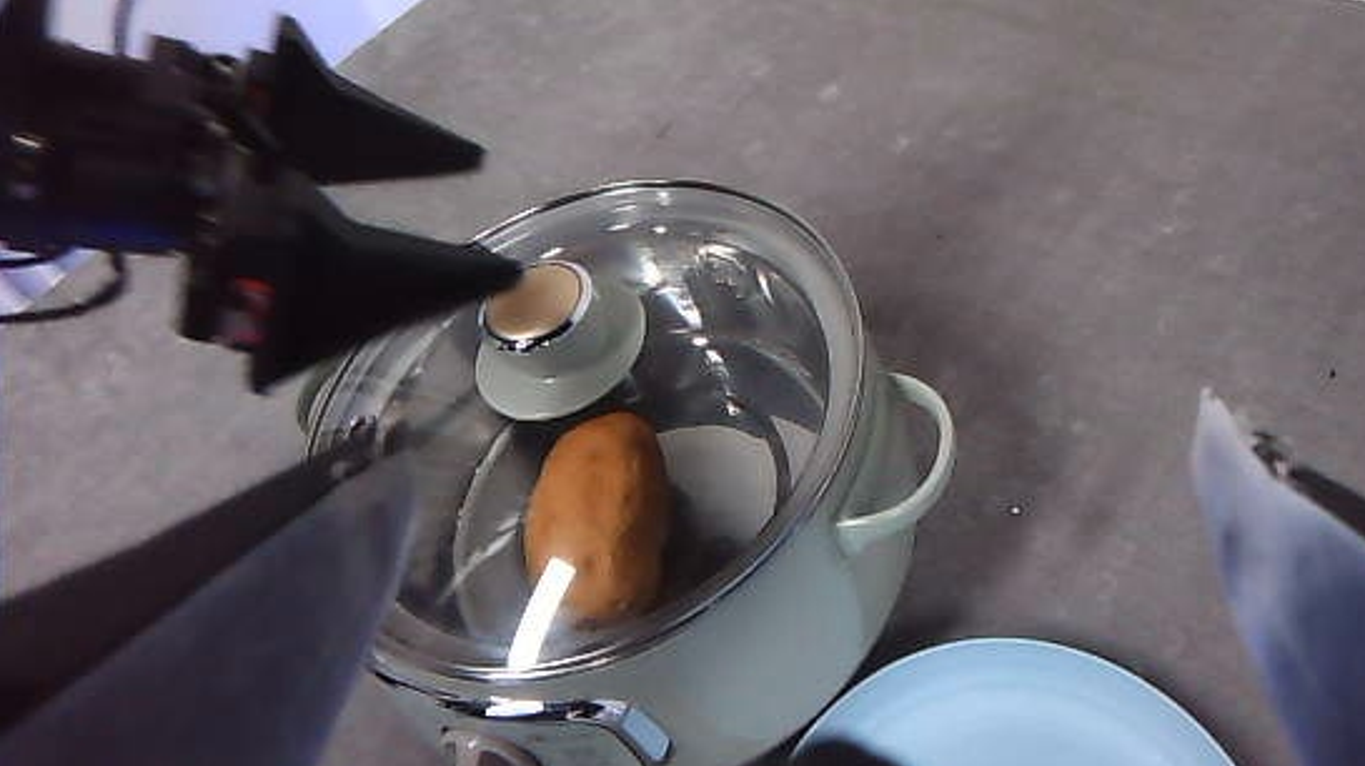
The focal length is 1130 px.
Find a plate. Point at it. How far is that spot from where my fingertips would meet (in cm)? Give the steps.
Where the fingertips would meet: pixel (815, 449), depth ≈ 13.4 cm
Plate: pixel (1015, 734), depth ≈ 46.4 cm
Ahead = object depth − fingertip depth = 46.4 − 13.4 = 33.0 cm
Right of the fingertips ≈ 8.2 cm
Down from the fingertips ≈ 18.0 cm
Straight-line distance = √(ahead² + right² + down²) = √(33.0² + 8.2² + 18.0²) = 38.5 cm
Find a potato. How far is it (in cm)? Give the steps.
Pixel: (599, 499)
Edges: (528, 513), (667, 523)
Size in the image = √((667 − 528)² + (523 − 513)²) = 139 px
Actual size ≈ 5.9 cm
Distance = focal length × actual size ÷ size in the image = 1130 × 5.9 ÷ 139 = 48.0 cm
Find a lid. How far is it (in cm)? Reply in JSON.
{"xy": [664, 366], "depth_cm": 58.2}
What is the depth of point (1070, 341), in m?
0.597
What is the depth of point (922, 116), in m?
0.744
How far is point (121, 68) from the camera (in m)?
0.342
